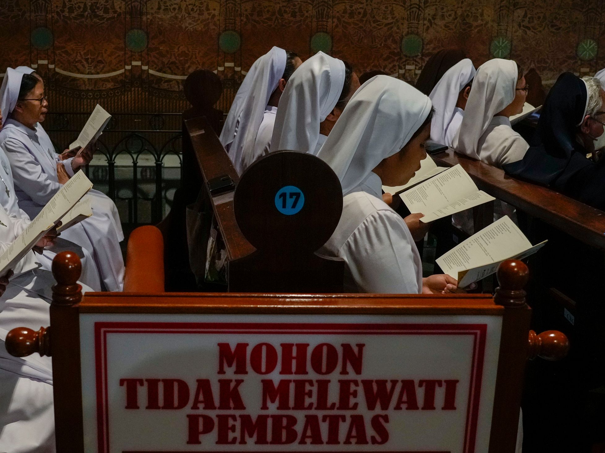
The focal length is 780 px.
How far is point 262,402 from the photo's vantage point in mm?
1372

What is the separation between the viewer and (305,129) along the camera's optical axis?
132 inches

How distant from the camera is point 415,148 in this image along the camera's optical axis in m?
2.43

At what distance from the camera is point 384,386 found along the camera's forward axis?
139 cm

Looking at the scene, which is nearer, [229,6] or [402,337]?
[402,337]

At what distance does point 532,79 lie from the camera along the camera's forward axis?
23.5ft

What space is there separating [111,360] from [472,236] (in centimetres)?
112

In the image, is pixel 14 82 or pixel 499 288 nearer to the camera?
pixel 499 288

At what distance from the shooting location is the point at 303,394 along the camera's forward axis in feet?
4.52

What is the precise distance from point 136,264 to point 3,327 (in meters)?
0.53

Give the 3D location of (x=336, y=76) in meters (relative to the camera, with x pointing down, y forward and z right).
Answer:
(-0.64, 3.36, 0.14)

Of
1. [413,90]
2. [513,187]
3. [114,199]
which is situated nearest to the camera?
[413,90]

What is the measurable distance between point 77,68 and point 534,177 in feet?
15.2

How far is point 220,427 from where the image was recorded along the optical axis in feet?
4.52

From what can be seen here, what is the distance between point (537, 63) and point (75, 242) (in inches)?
202

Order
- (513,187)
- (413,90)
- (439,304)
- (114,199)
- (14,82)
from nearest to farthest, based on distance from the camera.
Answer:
(439,304) → (413,90) → (513,187) → (14,82) → (114,199)

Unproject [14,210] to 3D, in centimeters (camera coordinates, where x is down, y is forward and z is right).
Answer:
(-8, 382, -145)

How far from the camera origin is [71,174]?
16.2 ft

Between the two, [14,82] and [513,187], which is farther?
[14,82]

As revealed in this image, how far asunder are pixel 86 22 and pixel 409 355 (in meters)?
6.09

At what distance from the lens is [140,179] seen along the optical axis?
22.2ft

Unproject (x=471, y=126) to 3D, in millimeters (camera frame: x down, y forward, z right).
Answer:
(-602, 4853, 1012)

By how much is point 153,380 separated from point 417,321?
47 centimetres
